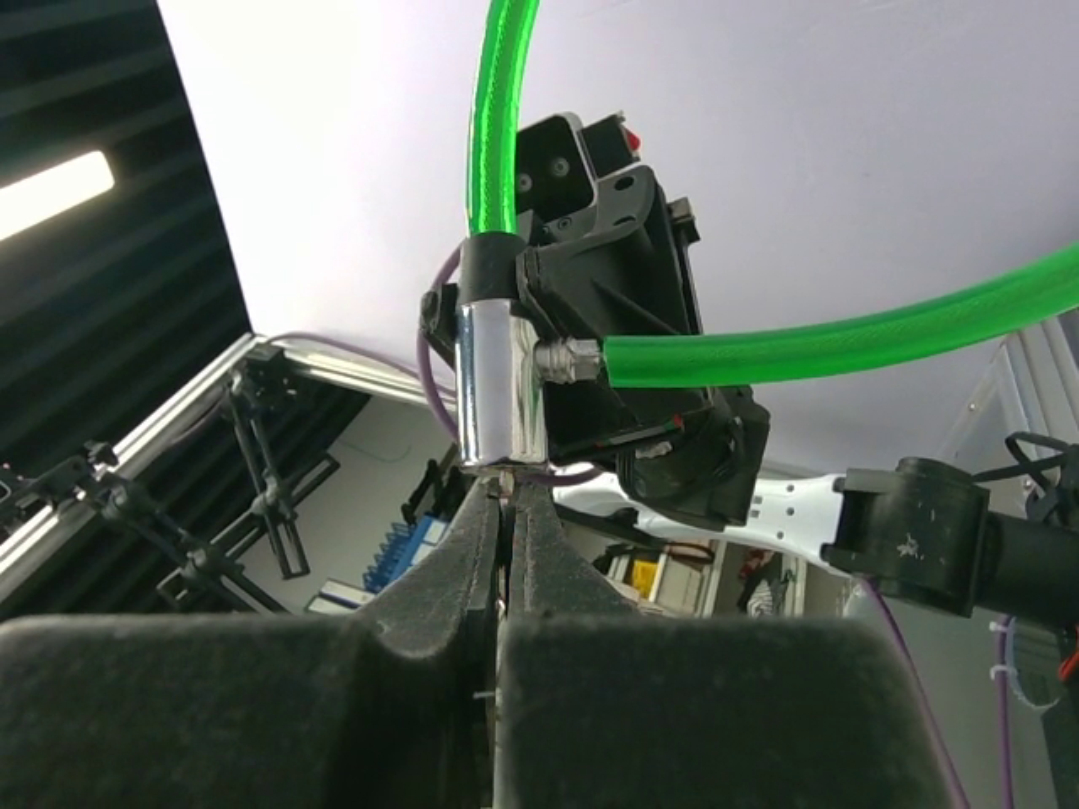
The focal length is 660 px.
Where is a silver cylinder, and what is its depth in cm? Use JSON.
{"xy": [499, 388], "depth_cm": 14.4}
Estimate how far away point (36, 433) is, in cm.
247.8
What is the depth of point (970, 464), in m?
0.638
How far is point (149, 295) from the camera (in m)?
2.836
